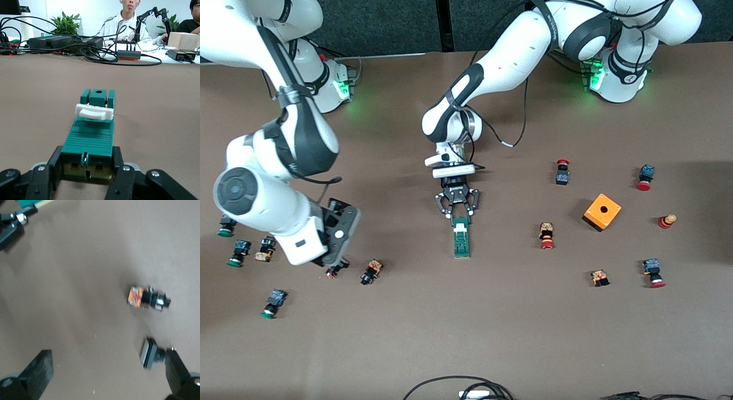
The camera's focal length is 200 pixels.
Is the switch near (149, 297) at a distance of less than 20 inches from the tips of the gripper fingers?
Yes
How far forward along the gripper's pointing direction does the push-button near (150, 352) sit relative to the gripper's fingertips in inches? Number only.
7.3
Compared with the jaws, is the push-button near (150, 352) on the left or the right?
right
